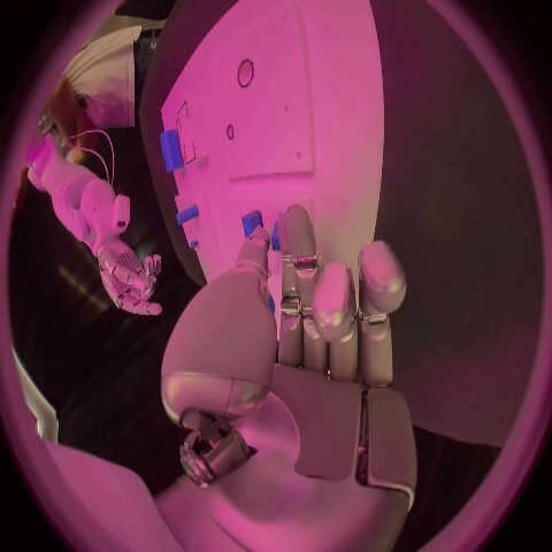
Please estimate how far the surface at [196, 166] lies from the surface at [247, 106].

14.1 cm

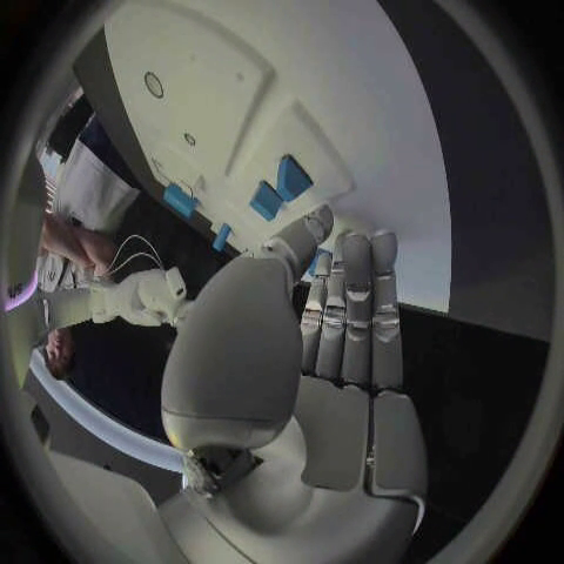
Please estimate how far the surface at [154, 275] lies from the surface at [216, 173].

26.8 cm

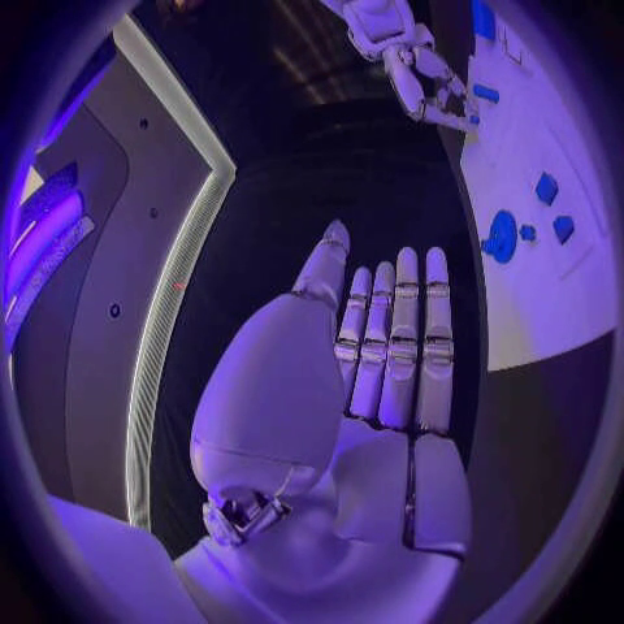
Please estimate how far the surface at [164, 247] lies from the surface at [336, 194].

137.9 cm

